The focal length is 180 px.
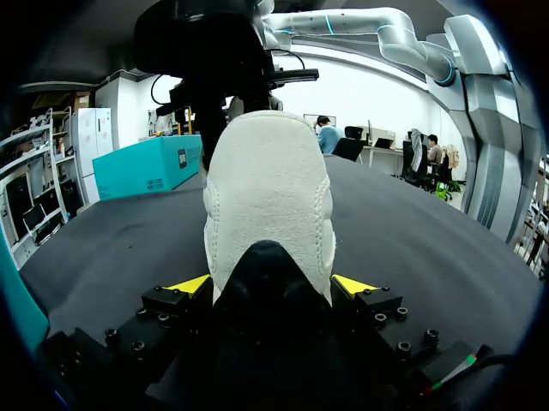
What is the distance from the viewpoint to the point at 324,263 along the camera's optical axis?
82 mm

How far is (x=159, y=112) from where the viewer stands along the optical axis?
0.121 meters

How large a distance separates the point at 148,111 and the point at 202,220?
12.753 ft

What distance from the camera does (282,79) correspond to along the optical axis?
0.109 m

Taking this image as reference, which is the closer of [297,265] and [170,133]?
[297,265]

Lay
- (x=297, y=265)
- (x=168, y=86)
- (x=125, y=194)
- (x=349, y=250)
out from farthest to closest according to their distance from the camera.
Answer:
(x=168, y=86)
(x=125, y=194)
(x=349, y=250)
(x=297, y=265)

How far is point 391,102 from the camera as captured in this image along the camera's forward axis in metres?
2.746

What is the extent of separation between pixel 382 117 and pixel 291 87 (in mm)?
1969

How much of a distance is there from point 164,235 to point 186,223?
0.041 metres

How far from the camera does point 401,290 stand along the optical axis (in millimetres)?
112

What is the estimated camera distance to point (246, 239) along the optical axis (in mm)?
79

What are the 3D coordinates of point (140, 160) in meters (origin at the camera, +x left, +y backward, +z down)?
(0.335, -0.355, -0.125)

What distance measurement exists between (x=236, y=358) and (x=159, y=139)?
0.443m

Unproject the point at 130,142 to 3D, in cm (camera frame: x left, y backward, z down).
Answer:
(275.6, -252.6, -131.0)

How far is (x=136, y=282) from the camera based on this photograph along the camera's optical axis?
0.125 meters

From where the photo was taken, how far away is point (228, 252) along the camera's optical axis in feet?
0.263

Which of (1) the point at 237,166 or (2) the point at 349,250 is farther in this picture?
(2) the point at 349,250

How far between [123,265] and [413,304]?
28.1 cm

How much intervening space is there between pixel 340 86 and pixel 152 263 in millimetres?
3745

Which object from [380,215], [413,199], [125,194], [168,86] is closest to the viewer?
[380,215]

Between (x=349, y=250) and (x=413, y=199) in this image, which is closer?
(x=349, y=250)

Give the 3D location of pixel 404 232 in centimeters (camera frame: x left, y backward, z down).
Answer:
(-17.4, -19.3, 3.0)

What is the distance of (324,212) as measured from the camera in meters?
0.083
